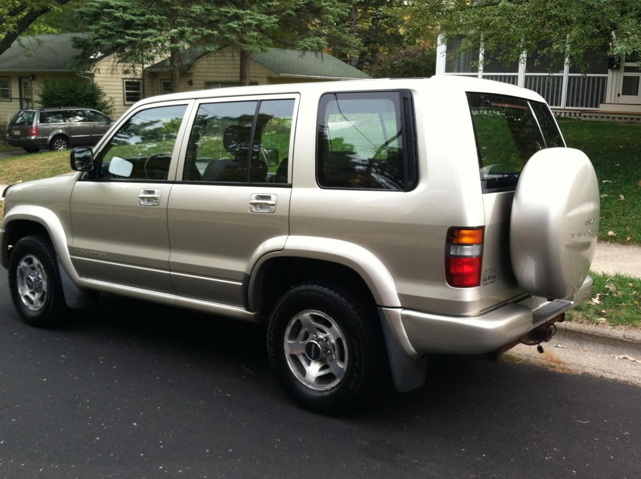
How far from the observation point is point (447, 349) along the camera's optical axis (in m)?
3.57

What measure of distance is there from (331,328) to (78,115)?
2242 cm

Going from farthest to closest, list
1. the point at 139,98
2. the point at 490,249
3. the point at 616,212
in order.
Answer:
the point at 139,98 → the point at 616,212 → the point at 490,249

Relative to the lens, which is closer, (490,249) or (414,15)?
(490,249)

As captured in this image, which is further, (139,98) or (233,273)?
(139,98)

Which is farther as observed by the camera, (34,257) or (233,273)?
(34,257)

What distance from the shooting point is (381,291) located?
145 inches

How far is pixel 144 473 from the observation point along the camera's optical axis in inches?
136

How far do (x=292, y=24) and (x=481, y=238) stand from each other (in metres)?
21.7

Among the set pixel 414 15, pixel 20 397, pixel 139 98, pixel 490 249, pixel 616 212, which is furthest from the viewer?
pixel 139 98

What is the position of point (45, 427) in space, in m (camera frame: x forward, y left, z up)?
(3.95, 1.60, -1.09)

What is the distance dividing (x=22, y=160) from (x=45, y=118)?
494 cm

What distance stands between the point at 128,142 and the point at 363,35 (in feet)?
134

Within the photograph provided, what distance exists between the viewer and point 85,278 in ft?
17.7

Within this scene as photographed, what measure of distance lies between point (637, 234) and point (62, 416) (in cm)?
706

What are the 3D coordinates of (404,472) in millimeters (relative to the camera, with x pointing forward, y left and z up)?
(3485, -430, -1189)

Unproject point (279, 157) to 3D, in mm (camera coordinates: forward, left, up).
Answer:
(4220, 255, 510)

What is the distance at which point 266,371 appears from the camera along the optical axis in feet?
16.0

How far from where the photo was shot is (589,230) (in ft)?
12.6

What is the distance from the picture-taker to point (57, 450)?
12.1 ft

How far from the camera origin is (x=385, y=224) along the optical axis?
12.0 feet

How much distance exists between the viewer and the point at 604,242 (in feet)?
27.5

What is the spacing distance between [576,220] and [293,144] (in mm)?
1670
